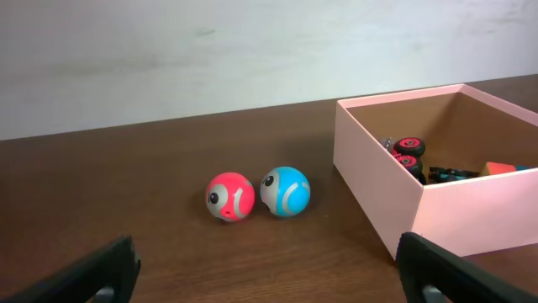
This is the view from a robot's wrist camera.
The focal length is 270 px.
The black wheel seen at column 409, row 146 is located 11.4 in from the end effector's fingertips.
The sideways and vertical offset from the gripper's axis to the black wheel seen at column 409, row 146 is 6.6 in right and 2.6 in down.
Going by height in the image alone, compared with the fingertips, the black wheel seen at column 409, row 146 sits higher.
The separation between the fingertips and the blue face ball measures 8.1 in.
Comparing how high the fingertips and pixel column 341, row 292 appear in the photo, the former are higher.
